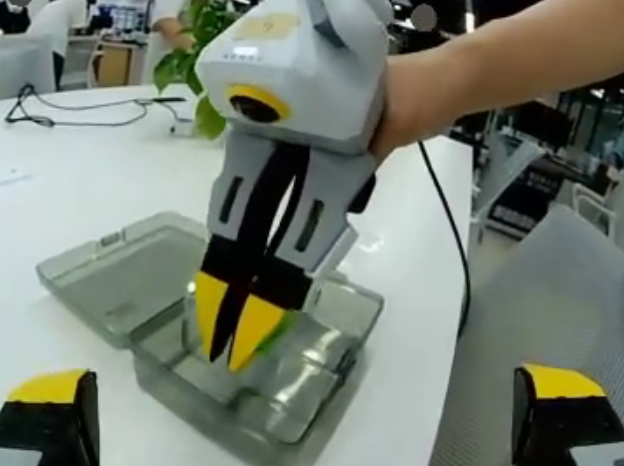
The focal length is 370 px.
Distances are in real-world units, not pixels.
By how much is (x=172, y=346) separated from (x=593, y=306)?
318 mm

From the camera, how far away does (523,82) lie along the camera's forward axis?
200 mm

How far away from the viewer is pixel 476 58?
19.3cm

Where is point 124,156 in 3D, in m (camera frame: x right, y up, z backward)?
(-0.311, 0.125, -0.547)

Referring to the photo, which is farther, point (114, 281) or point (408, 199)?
point (408, 199)

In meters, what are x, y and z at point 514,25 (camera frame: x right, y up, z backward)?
(0.135, 0.134, -0.187)

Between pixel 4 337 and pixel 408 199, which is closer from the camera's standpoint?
pixel 4 337

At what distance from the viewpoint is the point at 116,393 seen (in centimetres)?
19.7

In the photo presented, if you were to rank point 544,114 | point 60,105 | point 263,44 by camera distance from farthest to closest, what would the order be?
1. point 544,114
2. point 60,105
3. point 263,44

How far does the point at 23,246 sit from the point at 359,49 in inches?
13.88

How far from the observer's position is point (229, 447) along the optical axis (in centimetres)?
18.9

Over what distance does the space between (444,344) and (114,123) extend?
76.2 cm

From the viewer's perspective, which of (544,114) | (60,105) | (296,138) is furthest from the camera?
(544,114)

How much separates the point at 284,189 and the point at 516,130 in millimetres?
3448

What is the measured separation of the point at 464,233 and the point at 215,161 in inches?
17.66

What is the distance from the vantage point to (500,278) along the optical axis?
376 mm

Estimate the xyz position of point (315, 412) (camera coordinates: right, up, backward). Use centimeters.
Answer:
(0.2, -9.9, -18.5)

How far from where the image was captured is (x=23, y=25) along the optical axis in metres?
2.356

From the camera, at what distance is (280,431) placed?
16.4 cm

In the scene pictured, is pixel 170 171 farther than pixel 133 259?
Yes

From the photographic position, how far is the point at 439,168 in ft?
3.344

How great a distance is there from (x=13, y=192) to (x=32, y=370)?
29.9 centimetres

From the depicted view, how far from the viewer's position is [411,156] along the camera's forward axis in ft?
3.470
